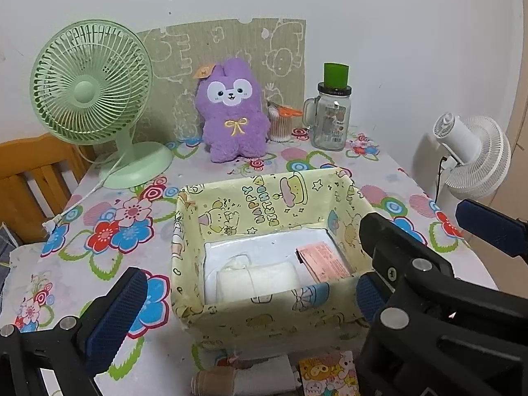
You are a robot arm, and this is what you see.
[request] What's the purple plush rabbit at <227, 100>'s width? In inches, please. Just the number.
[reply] 5
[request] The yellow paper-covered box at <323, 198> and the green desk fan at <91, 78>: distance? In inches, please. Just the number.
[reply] 15
